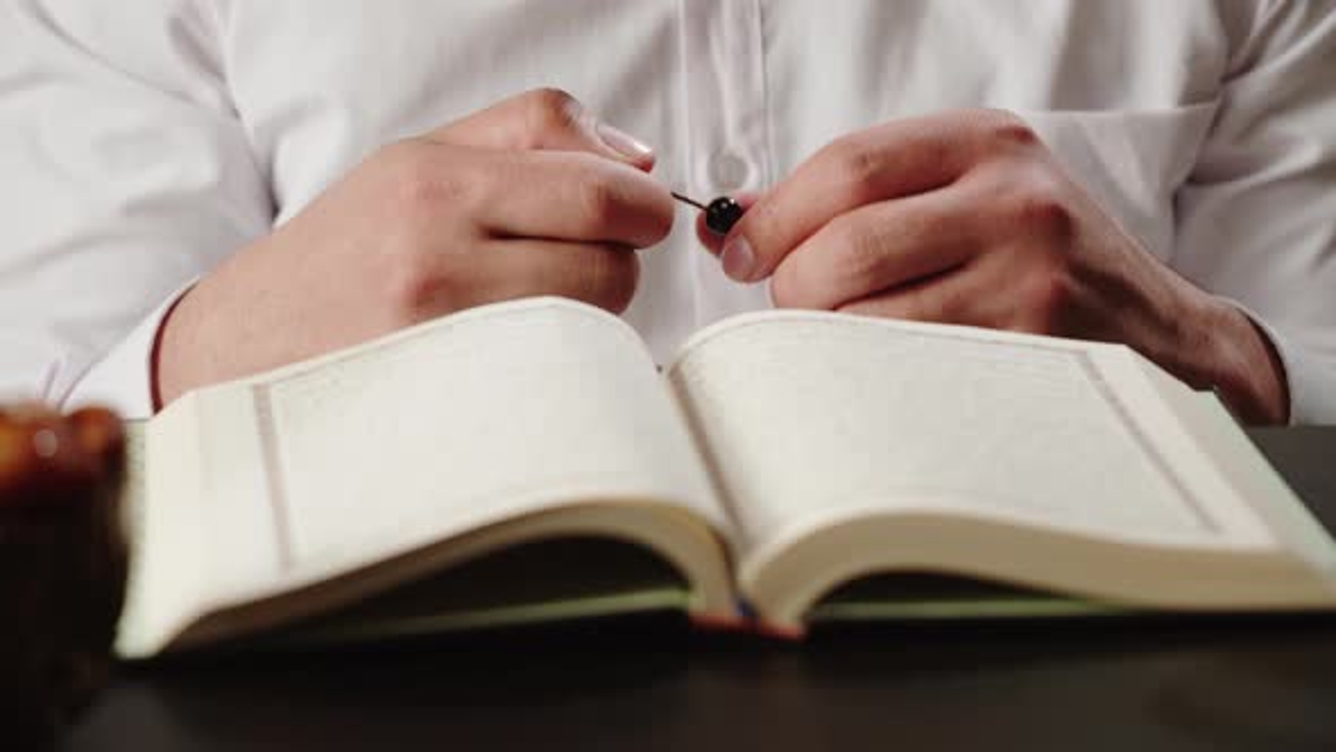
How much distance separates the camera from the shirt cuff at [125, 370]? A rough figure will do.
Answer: Its depth is about 683 millimetres.
